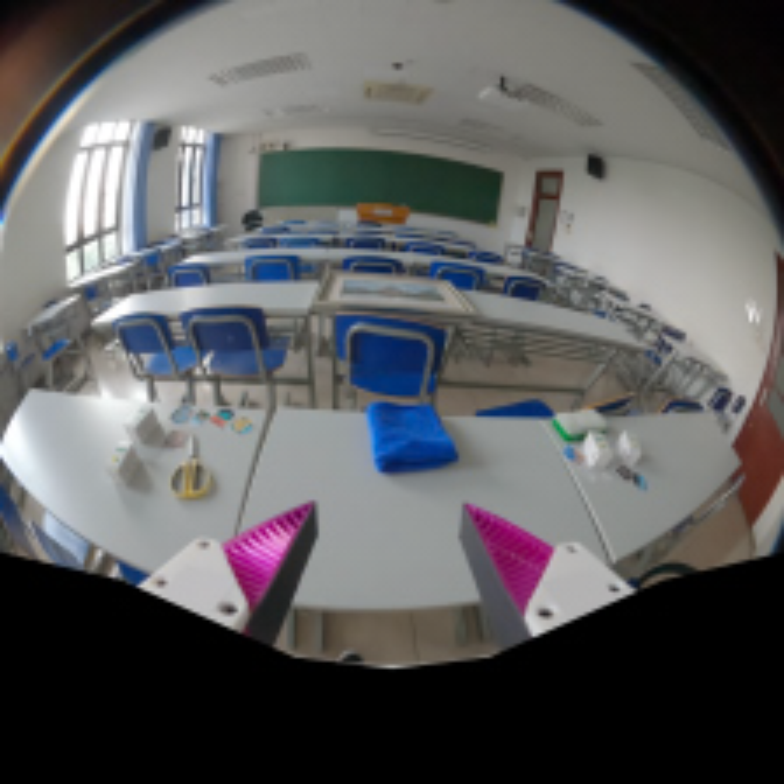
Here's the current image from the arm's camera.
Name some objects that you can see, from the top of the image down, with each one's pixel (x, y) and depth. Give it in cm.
1. blue curtain: [211, 169]; 427.9 cm
2. green chalkboard: [421, 183]; 561.1 cm
3. orange wooden podium: [365, 211]; 496.4 cm
4. blue chair: [358, 264]; 179.0 cm
5. blue chair: [257, 267]; 181.8 cm
6. blue chair: [190, 274]; 164.1 cm
7. blue chair: [467, 278]; 200.3 cm
8. blue chair: [530, 288]; 205.4 cm
9. framed picture: [341, 288]; 126.2 cm
10. blue chair: [145, 337]; 98.6 cm
11. blue chair: [229, 344]; 109.7 cm
12. blue chair: [397, 358]; 108.7 cm
13. blue chair: [537, 407]; 130.2 cm
14. folded blue cloth: [404, 439]; 52.9 cm
15. yellow scissors: [190, 481]; 41.9 cm

